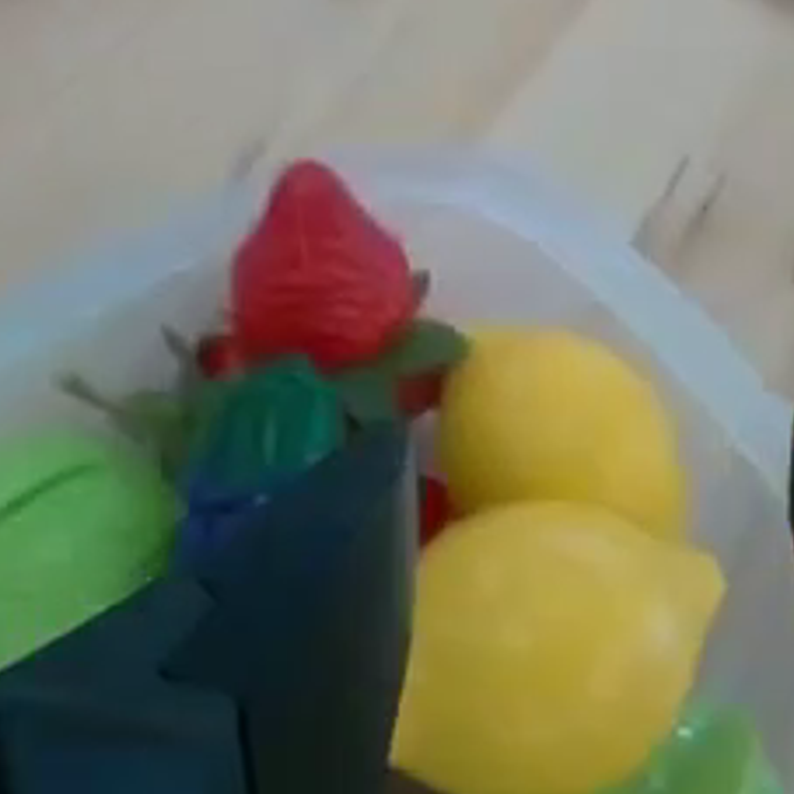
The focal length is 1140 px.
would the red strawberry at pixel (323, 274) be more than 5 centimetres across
Nope
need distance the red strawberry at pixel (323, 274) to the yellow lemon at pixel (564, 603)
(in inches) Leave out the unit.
2.6
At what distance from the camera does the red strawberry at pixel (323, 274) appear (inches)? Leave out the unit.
7.5
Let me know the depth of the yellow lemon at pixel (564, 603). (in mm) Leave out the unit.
159
